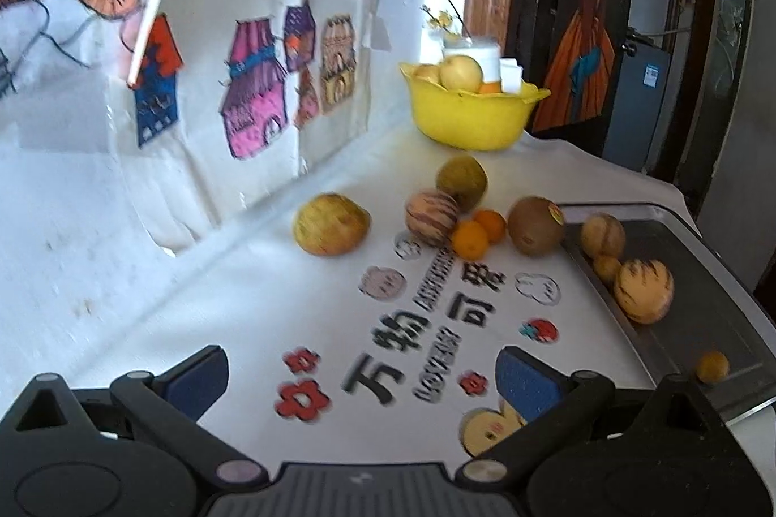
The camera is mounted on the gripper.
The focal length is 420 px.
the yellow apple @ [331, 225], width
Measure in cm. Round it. Around 5 centimetres
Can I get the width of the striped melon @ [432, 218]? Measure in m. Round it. Around 0.05 metres
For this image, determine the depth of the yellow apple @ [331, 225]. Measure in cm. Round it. Around 32 centimetres
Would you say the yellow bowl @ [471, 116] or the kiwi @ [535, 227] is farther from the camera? The yellow bowl
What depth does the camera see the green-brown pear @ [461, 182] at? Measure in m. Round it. Around 0.40 metres
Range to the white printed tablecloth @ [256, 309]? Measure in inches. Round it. Around 11 inches
